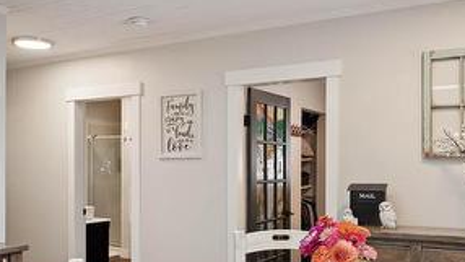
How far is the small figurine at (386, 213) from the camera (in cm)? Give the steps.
Endpoints: (385, 200), (390, 228)
True span ≈ 18.4 cm
Span in pixels = √((390 − 385)² + (228 − 200)²) = 28 px
Focal length ≈ 500 px
Depth = focal length × true span / span in pixels = 500 × 18.4 / 28 = 328.6 cm
